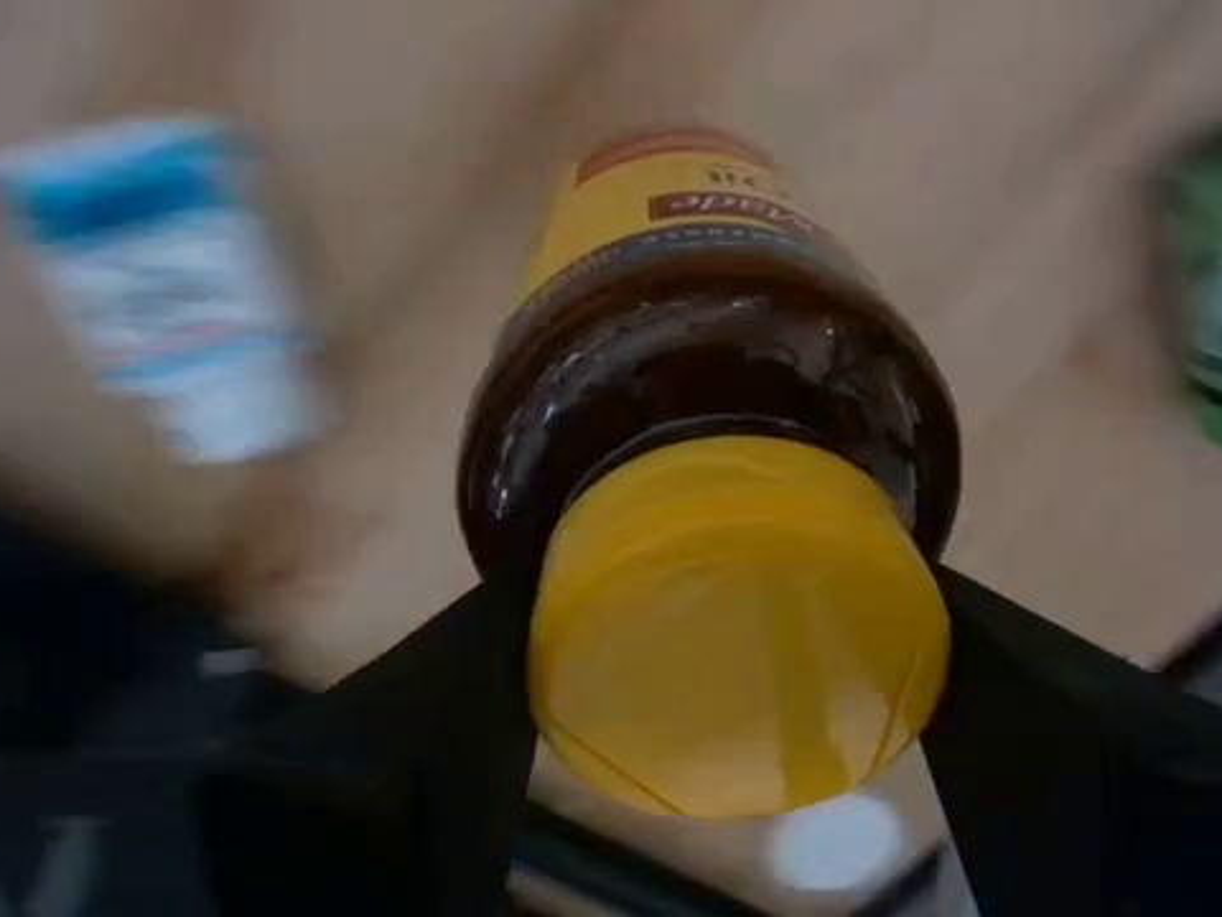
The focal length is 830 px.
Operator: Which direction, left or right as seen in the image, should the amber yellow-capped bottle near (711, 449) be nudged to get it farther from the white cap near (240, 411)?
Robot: right
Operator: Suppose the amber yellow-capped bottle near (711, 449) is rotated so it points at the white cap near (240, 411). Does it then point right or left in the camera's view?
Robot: left
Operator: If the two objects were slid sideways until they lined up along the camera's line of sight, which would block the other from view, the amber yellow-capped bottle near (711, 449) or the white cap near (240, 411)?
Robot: the amber yellow-capped bottle
